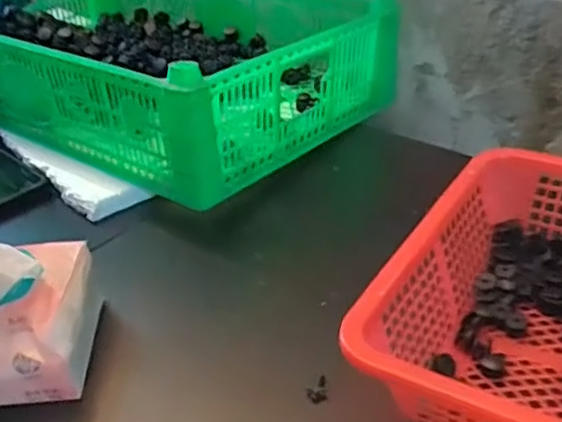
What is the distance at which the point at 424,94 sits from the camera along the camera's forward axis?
2.412ft

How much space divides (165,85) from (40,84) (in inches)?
7.67

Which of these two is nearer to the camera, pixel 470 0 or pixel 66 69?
pixel 66 69

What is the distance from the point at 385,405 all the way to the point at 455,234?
4.57 inches

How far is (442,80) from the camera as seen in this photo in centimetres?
71.5

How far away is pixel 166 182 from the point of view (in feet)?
1.826

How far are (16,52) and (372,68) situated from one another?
33.5 cm

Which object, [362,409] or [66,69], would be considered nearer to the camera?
[362,409]

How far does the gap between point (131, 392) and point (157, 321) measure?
7.1 centimetres

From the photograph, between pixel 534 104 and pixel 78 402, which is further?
pixel 534 104

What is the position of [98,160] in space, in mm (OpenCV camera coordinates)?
(-166, -46, 612)

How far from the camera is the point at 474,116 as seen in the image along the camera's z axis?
0.711m

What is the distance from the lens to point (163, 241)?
21.04 inches

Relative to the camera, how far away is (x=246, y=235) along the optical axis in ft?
1.735

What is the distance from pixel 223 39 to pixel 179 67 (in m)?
0.325

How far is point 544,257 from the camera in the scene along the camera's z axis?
1.451 ft

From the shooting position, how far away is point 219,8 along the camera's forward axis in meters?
0.803

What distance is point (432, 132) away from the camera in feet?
2.449

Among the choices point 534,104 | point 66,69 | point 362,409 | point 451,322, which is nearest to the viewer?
point 362,409

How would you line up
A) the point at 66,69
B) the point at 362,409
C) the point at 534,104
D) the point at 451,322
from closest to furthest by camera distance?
the point at 362,409, the point at 451,322, the point at 66,69, the point at 534,104

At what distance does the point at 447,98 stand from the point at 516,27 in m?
0.107

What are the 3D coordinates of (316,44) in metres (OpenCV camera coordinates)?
(0.031, -0.145, 0.591)

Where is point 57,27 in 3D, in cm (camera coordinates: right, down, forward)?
(-24.1, -19.7, 73.3)
